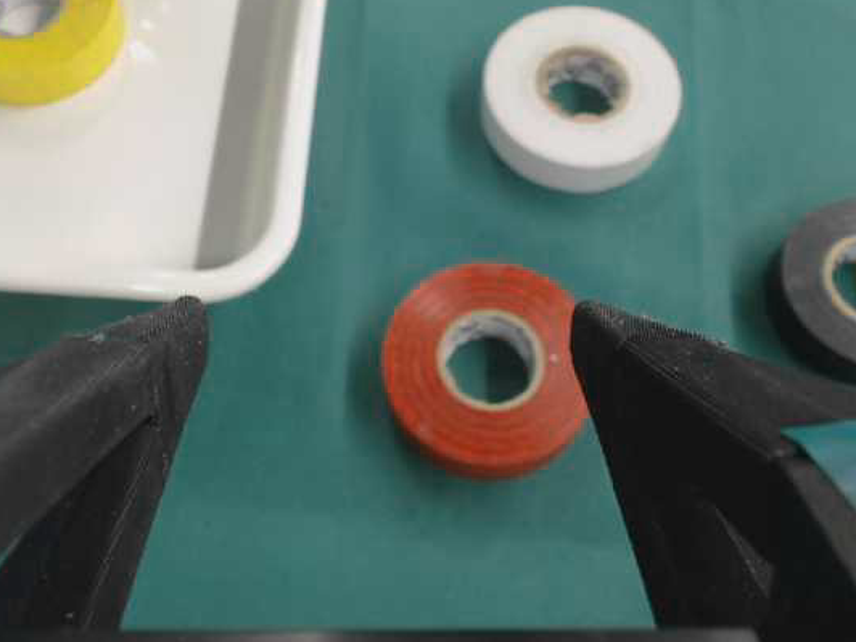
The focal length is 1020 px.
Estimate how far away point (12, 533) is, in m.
0.095
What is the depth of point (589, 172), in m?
0.386
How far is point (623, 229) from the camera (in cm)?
39.4
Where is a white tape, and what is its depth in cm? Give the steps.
Position in the image: (575, 148)
Opposite edges: (482, 81), (677, 116)
Size in pixels = sqrt((677 - 482)^2 + (116 - 81)^2) = 198 px
Actual size: about 7.6 cm
Depth = focal length * actual size / size in pixels = 1020 * 7.6 / 198 = 39.2 cm
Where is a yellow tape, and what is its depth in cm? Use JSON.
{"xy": [24, 12], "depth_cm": 42.2}
